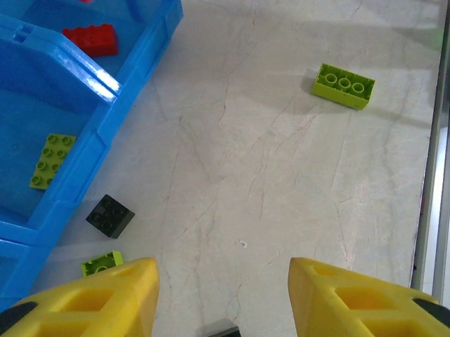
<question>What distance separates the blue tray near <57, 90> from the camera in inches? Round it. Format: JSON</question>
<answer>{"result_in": 11}</answer>
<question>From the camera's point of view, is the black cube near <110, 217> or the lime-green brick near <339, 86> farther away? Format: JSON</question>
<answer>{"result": "lime-green brick"}</answer>
